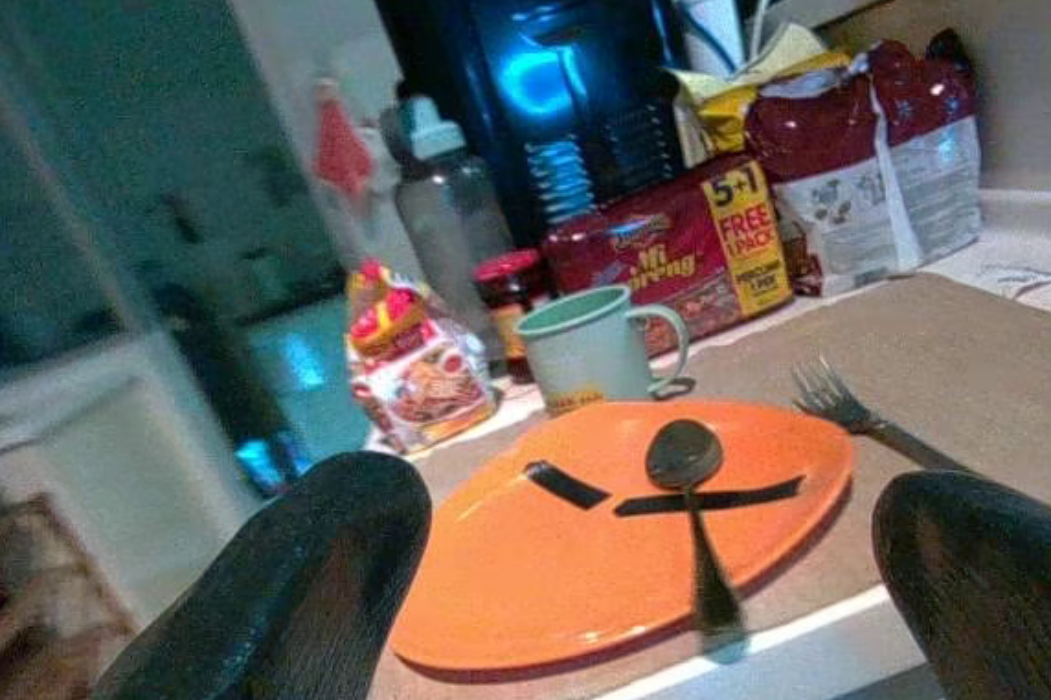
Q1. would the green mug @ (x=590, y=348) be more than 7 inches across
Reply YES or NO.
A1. NO

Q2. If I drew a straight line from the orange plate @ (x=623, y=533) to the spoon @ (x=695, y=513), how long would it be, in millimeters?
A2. around 41 millimeters

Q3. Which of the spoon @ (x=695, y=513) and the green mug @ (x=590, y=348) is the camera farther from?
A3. the green mug

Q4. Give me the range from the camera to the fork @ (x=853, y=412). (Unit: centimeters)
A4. around 40.4 centimeters

